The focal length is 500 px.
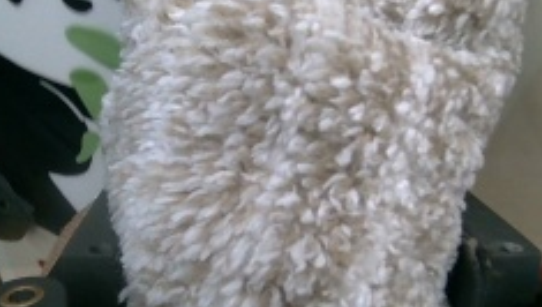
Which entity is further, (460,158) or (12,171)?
(12,171)

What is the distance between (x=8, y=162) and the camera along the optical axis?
0.171 metres

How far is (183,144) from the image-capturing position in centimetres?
7.0

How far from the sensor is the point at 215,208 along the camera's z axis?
6.8cm

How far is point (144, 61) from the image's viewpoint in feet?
0.233

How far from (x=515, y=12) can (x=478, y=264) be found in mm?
36

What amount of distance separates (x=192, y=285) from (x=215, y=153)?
0.060 feet

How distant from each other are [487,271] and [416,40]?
3.4cm

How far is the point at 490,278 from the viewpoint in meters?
0.073

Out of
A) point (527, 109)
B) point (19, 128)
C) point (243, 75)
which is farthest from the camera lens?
point (19, 128)

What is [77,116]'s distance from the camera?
0.145 m

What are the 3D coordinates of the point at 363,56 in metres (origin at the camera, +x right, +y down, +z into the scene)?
(0.012, -0.013, 0.068)

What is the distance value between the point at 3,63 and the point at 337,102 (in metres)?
0.117

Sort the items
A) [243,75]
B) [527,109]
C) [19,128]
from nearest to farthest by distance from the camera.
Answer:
[243,75]
[527,109]
[19,128]

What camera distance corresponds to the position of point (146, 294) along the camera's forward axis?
6.9 cm

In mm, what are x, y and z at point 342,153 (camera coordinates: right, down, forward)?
(9, 0, 69)

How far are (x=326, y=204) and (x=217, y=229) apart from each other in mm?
15

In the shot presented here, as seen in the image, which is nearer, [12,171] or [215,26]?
[215,26]

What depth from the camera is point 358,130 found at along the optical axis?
0.068m

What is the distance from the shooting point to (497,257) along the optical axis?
0.073 meters

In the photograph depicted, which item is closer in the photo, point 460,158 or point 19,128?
point 460,158

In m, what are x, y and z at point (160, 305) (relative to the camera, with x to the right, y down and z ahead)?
(-0.016, 0.021, 0.068)

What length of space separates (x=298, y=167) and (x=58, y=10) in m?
0.089
